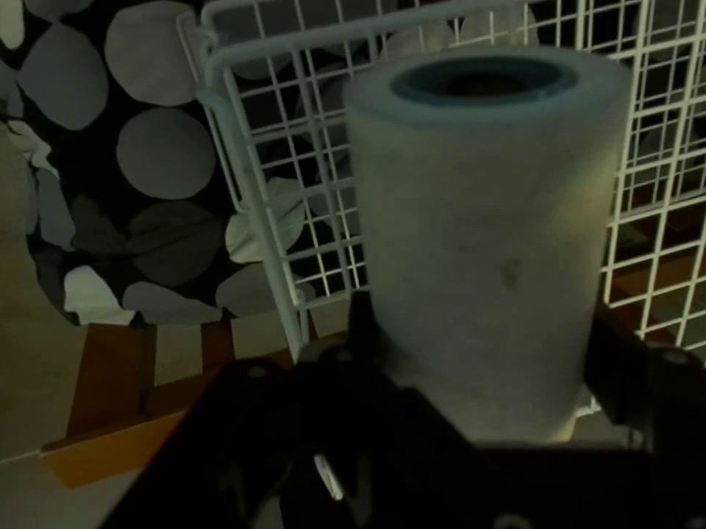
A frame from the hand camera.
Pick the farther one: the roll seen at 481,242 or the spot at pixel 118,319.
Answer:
The spot at pixel 118,319
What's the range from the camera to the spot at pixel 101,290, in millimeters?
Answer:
Approximately 676 mm
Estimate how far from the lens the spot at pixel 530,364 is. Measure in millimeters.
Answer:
Approximately 130 mm
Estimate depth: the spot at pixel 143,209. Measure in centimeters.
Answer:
Approximately 59.2 cm
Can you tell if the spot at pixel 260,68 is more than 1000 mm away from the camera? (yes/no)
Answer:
No
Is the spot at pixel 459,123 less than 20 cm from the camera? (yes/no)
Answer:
Yes
